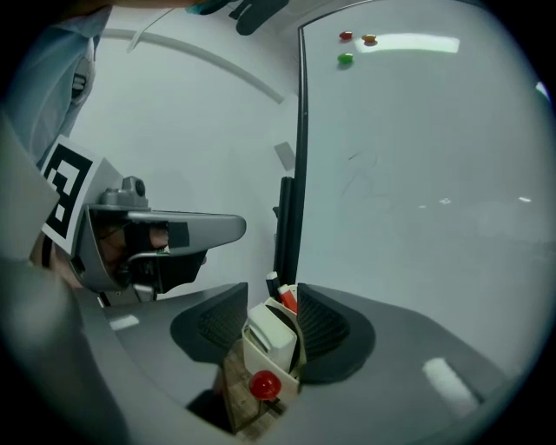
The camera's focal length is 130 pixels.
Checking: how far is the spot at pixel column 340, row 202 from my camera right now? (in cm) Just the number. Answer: 15
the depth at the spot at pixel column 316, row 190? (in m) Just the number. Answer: 0.17
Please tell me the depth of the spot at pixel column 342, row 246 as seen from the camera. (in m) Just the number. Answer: 0.15
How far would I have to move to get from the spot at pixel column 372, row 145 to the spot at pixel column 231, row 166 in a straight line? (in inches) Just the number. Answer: 31
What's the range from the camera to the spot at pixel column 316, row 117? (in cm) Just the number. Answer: 17
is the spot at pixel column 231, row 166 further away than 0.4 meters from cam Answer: Yes
